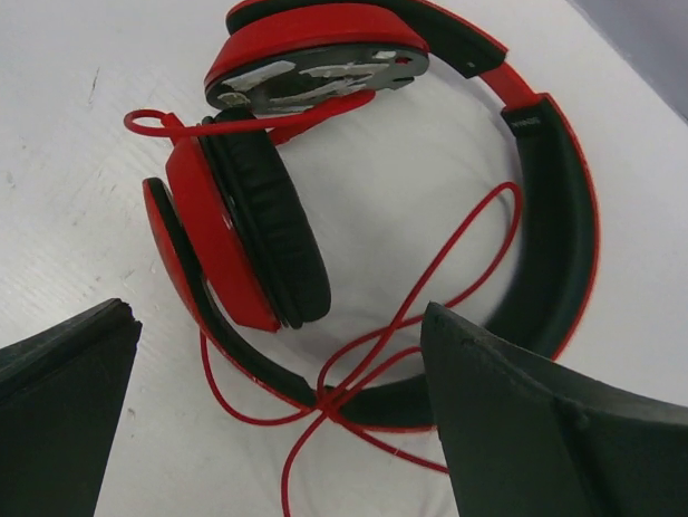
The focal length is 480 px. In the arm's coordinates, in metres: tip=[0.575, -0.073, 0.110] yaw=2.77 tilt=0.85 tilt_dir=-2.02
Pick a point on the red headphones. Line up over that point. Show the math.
Red headphones: at (222, 238)
Going straight down, the gripper lands at: (272, 302)
Error right in the image: about -0.017 m
Error up in the image: about 0.022 m
Image right, in the arm's axes = (cos(yaw), sin(yaw)) = (cos(2.77), sin(2.77)) = (-0.932, 0.363)
Image up, in the arm's axes = (-sin(yaw), cos(yaw)) = (-0.363, -0.932)
Move = error right * image right + error up * image up = -0.017 * (-0.932, 0.363) + 0.022 * (-0.363, -0.932) = (0.008, -0.027) m
Target = tip + move = (0.575, -0.073) + (0.008, -0.027) = (0.583, -0.100) m
Distance to move = sqrt(0.008^2 + (-0.027)^2) = 0.028 m
Lined up before moving (within 0.02 m)? 0.028 >= 0.02, so no
